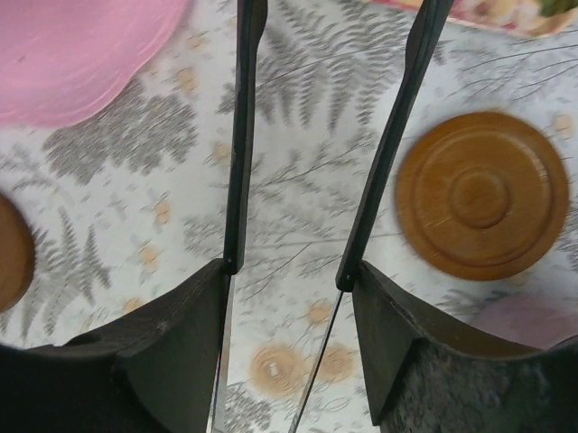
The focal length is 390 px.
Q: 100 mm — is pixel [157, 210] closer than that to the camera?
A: No.
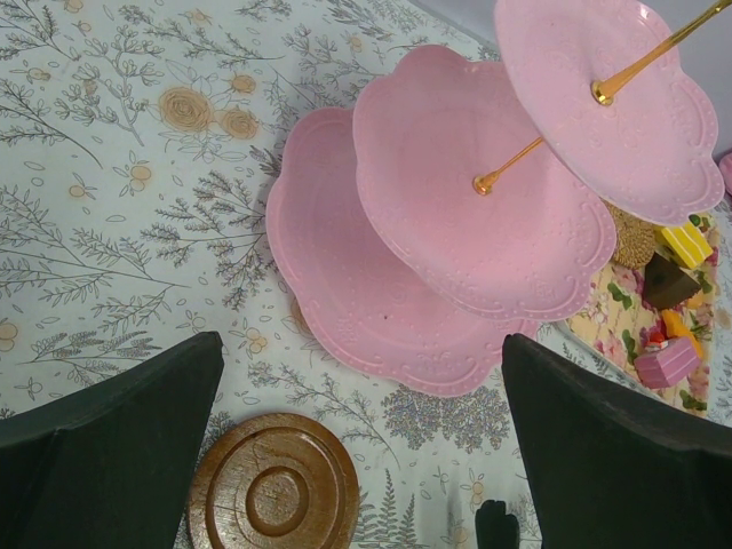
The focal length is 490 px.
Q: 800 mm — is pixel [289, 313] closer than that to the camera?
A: Yes.
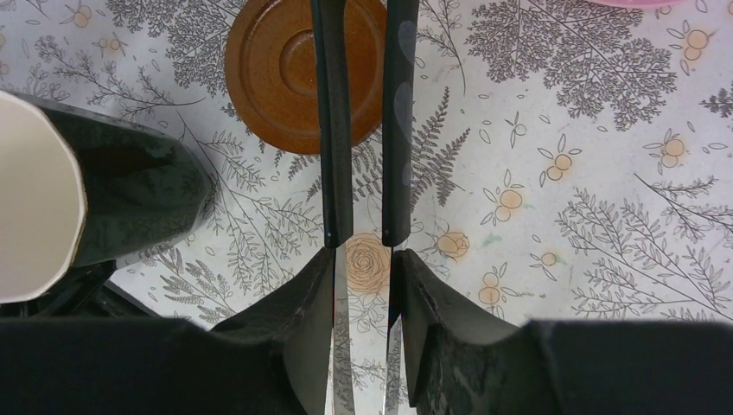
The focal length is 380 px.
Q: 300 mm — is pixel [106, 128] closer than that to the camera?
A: Yes.
